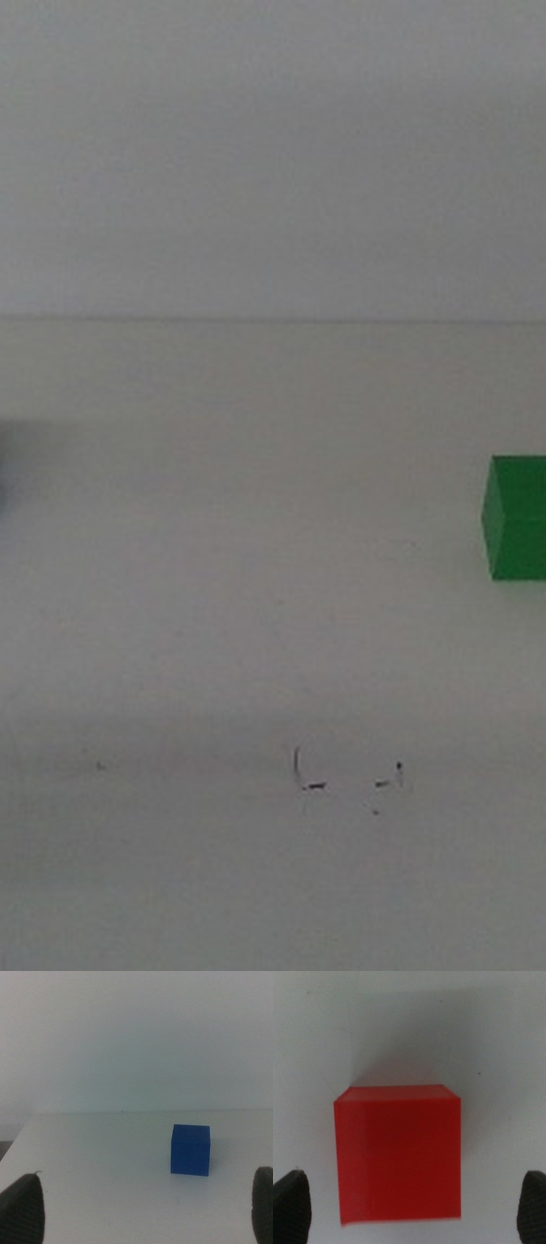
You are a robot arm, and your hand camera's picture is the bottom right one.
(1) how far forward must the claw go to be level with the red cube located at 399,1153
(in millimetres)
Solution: 16 mm
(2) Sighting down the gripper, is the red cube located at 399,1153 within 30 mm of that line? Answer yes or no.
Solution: Yes
